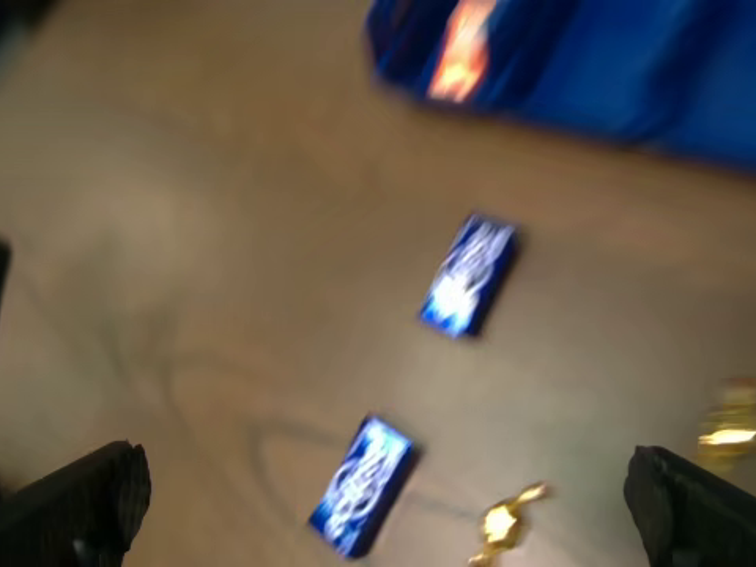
sensor-to-blue candy near (470, 276) distance	32.6 centimeters.
estimated width of the blue candy near (470, 276)	3.9 centimeters.
the blue candy near (470, 276) max extent	8.1 centimeters.
camera depth of the blue tray near (679, 71)	30.6 centimeters.
